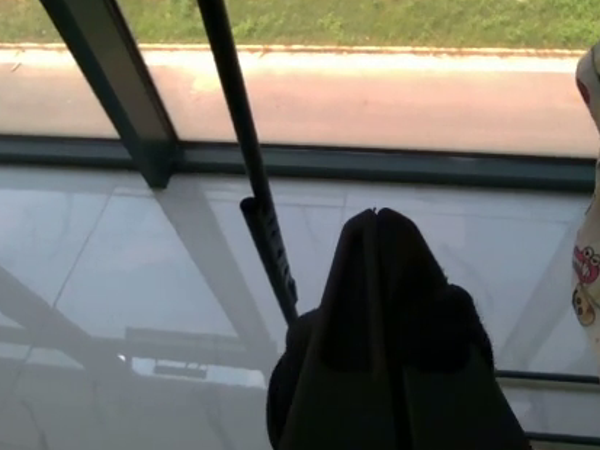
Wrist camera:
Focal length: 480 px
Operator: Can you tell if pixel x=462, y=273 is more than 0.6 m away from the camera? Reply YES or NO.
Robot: YES
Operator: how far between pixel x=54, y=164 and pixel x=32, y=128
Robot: The distance is about 0.117 m.
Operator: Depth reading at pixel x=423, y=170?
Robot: Estimated at 1.126 m.
